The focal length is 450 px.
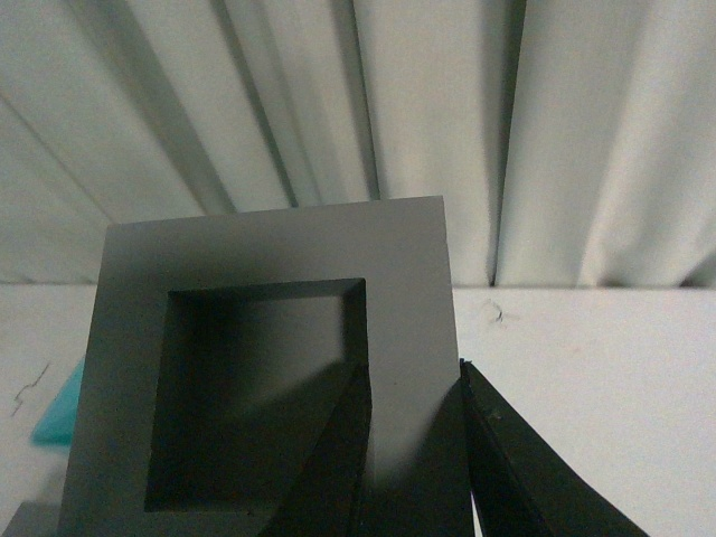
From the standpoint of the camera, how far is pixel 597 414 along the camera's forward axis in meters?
0.389

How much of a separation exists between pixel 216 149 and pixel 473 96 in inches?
8.84

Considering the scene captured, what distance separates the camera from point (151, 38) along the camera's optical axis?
32.4cm

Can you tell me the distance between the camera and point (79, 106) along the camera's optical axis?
0.394 meters

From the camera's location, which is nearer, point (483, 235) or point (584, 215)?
point (584, 215)

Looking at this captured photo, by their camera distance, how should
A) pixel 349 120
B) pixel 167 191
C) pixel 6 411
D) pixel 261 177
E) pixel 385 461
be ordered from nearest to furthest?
pixel 385 461
pixel 349 120
pixel 261 177
pixel 167 191
pixel 6 411

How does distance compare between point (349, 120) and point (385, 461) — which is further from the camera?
point (349, 120)

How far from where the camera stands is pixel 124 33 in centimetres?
35.8

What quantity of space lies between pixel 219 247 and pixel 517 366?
387mm

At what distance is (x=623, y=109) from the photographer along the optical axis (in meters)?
0.301

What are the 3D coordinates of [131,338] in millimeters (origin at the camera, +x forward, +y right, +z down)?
(106, -54, 15)

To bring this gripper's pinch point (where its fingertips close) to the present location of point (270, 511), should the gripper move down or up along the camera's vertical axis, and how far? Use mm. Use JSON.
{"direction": "down", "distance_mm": 27}

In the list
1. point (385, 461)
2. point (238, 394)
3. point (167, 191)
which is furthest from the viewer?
point (167, 191)

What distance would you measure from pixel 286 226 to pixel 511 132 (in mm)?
285

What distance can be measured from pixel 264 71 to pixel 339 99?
0.198 ft

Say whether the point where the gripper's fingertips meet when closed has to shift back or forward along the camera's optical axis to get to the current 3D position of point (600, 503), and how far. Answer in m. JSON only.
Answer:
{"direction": "back", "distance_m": 0.039}

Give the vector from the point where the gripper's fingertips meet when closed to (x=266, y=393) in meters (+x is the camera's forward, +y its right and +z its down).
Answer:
(0.012, -0.031, 0.008)

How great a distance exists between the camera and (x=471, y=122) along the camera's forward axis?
0.347 metres

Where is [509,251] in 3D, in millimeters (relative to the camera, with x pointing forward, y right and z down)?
(448, 152, -23)

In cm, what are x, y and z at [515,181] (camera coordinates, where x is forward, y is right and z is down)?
(37.3, 13.1, -7.7)

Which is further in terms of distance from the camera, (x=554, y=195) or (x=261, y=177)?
(x=261, y=177)

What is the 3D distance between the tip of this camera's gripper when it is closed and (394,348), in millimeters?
7

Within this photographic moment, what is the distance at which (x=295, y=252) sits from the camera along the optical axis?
0.352ft

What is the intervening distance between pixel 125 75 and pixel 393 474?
42.7 centimetres

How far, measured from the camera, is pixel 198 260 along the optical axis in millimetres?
110

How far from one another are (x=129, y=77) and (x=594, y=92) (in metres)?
0.379

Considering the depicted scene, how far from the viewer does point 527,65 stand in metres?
0.295
